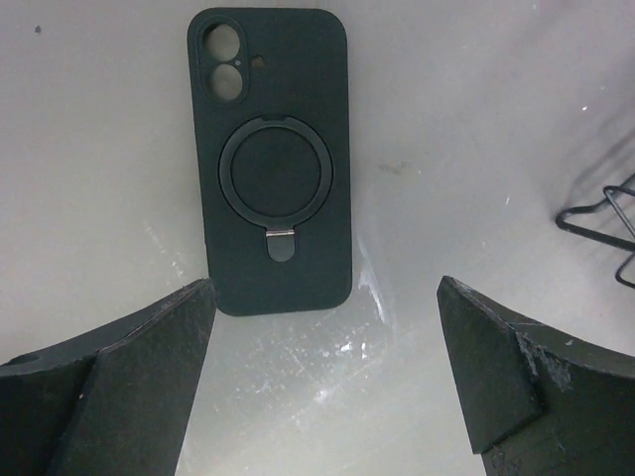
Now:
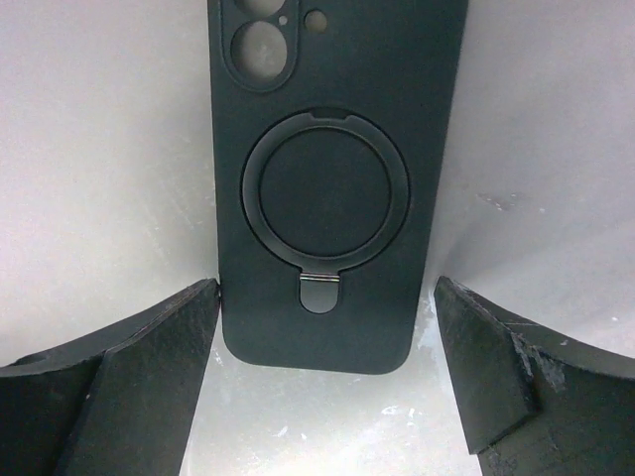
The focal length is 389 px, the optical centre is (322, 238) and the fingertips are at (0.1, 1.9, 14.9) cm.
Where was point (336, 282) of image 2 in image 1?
[292, 234]
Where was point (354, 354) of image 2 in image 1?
[311, 293]
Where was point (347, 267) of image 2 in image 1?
[298, 222]
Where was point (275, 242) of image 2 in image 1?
[246, 211]
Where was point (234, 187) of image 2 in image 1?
[214, 175]
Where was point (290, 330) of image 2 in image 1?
[262, 280]
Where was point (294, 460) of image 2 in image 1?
[277, 414]
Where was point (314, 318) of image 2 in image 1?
[279, 267]
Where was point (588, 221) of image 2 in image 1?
[450, 176]
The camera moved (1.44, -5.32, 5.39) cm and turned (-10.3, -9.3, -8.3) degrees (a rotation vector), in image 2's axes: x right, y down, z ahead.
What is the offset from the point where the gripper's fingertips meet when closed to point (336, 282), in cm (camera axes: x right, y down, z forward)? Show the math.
In image 1: (292, 234)
Lens distortion: small
Without the rotation = (292, 234) rotated by (10.3, 9.3, 8.3) degrees = (361, 163)
Parallax in y = 163 − 282 = -119 px
Pixels from centre = 163 − 238 = -75 px
Depth = (focal length × move down − pixels from centre × move ahead) ÷ parallax = (389 × (-5.32) − (-75) × 5.39) ÷ (-119) = (-2069.48 − (-404.25)) ÷ (-119) = -1665.23 ÷ (-119) = 14.0 cm
Right of the camera = (x − centre x) × depth ÷ focal length = (336 − 322) × 14.0 ÷ 389 = 0.5 cm
Down from the camera = (y − centre y) × depth ÷ focal length = (282 − 238) × 14.0 ÷ 389 = 1.6 cm
Offset = (right, down, depth) − fingertips = (0.5, 1.6, 14.0) − (0.1, 1.9, 14.9) = (0.4, -0.3, -0.9) cm
If I closed now, would that point be between the fingertips? yes
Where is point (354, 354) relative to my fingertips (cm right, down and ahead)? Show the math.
In image 1: (311, 293)
Lens distortion: small
Without the rotation = (311, 293) rotated by (10.3, 9.3, 8.3) degrees = (371, 225)
Parallax in y = 225 − 354 = -129 px
Pixels from centre = 225 − 238 = -13 px
Depth = (focal length × move down − pixels from centre × move ahead) ÷ parallax = (389 × (-5.32) − (-13) × 5.39) ÷ (-129) = (-2069.48 − (-70.07)) ÷ (-129) = -1999.41 ÷ (-129) = 15.5 cm
Right of the camera = (x − centre x) × depth ÷ focal length = (354 − 322) × 15.5 ÷ 389 = 1.3 cm
Down from the camera = (y − centre y) × depth ÷ focal length = (354 − 238) × 15.5 ÷ 389 = 4.6 cm
Offset = (right, down, depth) − fingertips = (1.3, 4.6, 15.5) − (0.1, 1.9, 14.9) = (1.2, 2.7, 0.6) cm
If I closed now, would that point be between the fingertips? no
